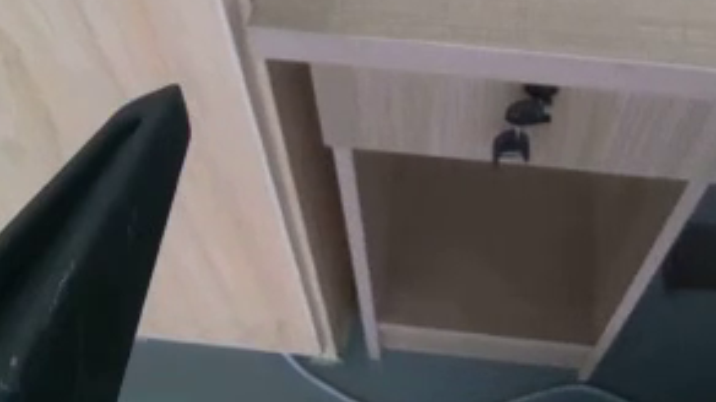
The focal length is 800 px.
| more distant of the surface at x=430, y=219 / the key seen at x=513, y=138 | surface at x=430, y=219 |
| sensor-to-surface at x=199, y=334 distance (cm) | 101.9 |
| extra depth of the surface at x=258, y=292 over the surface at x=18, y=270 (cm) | 76.3 |
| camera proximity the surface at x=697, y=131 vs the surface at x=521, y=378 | surface at x=697, y=131 |
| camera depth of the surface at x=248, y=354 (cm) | 112.6 |
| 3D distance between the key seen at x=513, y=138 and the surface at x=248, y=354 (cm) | 71.7 |
